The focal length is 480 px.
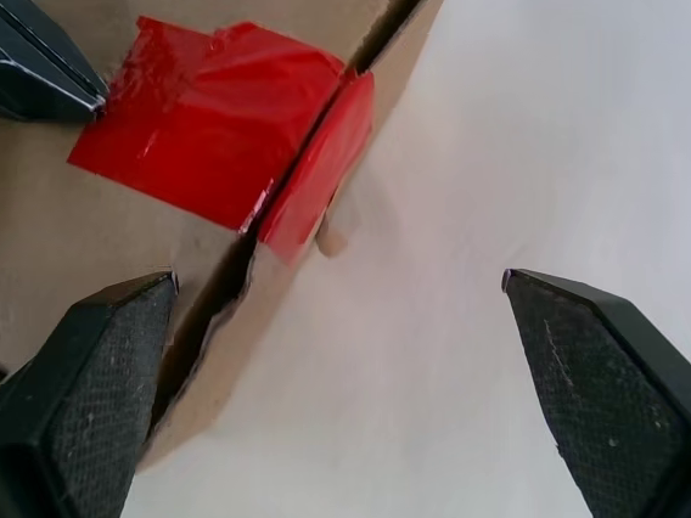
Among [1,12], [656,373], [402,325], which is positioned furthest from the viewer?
[402,325]

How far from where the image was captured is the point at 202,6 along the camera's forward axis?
0.390 feet

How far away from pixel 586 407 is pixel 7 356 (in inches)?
4.26

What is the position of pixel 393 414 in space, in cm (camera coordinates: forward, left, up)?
(15.0, -1.5, -4.8)

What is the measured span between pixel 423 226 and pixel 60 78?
0.118m

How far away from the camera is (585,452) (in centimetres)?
7.7

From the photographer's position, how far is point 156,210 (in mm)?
104

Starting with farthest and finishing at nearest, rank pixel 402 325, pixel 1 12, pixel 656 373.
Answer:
pixel 402 325
pixel 1 12
pixel 656 373

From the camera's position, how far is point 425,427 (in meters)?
0.147

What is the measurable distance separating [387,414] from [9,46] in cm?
13.7

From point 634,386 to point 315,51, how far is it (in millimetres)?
93

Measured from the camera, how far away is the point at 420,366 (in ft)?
0.504

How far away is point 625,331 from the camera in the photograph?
70 mm

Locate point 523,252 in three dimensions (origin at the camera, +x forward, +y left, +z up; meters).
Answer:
(0.166, -0.061, 0.002)

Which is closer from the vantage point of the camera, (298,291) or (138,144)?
(138,144)

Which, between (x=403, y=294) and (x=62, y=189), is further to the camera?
(x=403, y=294)

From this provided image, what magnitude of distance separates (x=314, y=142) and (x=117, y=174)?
0.046m

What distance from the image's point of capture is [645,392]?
6.3cm

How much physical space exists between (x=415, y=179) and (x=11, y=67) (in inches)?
4.95

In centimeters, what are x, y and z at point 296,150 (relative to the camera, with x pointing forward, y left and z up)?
(10.5, 1.1, 2.4)

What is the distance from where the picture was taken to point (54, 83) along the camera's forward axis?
0.325ft

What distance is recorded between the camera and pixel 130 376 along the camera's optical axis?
0.075 metres

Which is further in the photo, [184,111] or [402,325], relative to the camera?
[402,325]
